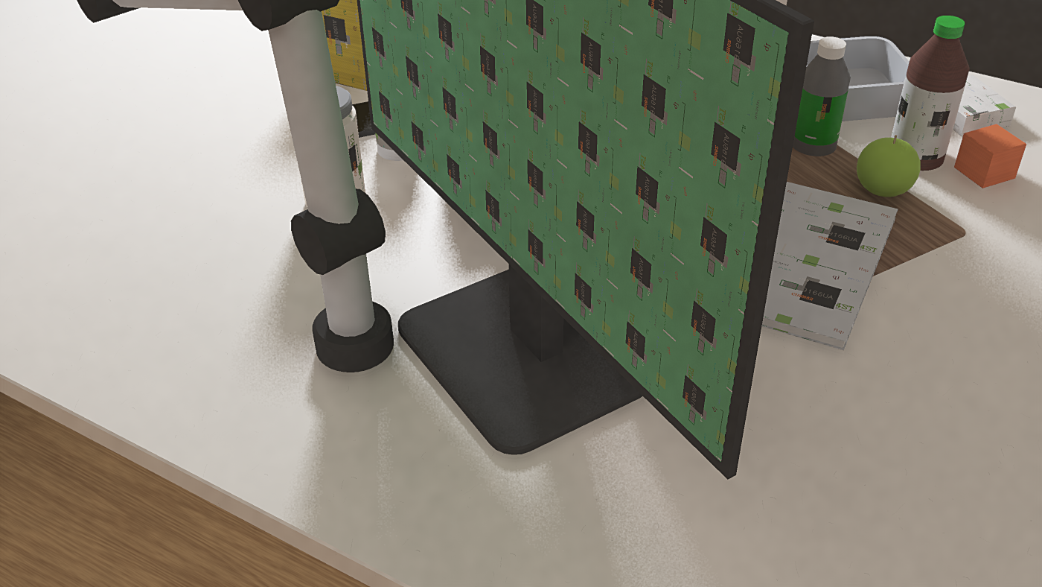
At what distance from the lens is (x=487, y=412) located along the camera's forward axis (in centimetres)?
98.8

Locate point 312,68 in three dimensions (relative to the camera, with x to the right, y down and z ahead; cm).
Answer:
(-16.5, -17.8, 86.9)

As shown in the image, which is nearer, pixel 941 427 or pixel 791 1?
pixel 941 427

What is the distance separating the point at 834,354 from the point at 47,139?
975 mm

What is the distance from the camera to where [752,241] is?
67.3 centimetres

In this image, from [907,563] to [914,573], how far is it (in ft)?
0.033

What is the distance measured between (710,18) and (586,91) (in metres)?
0.157

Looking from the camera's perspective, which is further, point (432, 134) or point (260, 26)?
point (432, 134)

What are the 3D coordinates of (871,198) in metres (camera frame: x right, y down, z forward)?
(0.398, -0.108, 1.251)

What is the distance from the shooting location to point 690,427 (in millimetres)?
819

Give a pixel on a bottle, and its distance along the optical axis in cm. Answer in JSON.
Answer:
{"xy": [822, 100], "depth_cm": 127.1}

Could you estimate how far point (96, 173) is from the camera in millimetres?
1310

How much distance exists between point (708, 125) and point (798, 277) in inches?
19.41

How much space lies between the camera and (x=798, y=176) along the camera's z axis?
128.6 centimetres

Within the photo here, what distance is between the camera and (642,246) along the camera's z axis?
0.786m

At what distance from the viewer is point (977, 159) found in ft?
4.129

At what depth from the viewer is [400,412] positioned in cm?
100.3

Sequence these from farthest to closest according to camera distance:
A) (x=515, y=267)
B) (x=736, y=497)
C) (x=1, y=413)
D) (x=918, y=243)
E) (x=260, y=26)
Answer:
(x=1, y=413), (x=918, y=243), (x=515, y=267), (x=736, y=497), (x=260, y=26)
